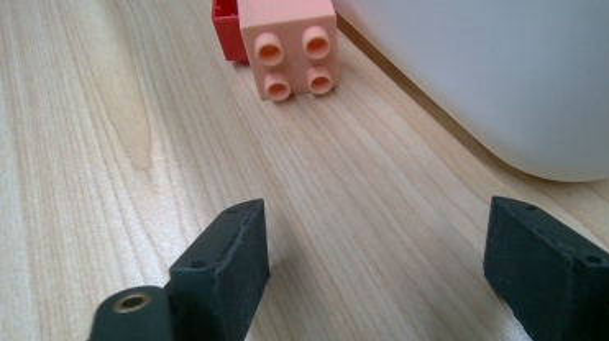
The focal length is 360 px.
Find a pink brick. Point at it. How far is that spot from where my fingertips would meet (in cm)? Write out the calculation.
Where the fingertips would meet: at (375, 217), depth ~ 11.2 cm
Pink brick: at (291, 46), depth ~ 12.5 cm
Forward = object depth - fingertip depth = 12.5 - 11.2 = 1.3 cm
Right of the fingertips ~ -2.8 cm
Down from the fingertips ~ -5.9 cm
Total distance = sqrt(forward**2 + right**2 + down**2) = sqrt(1.3**2 + (-2.8)**2 + (-5.9)**2) = 6.7 cm
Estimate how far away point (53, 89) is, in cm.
14.4
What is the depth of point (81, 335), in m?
0.096
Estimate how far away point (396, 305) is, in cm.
10.1
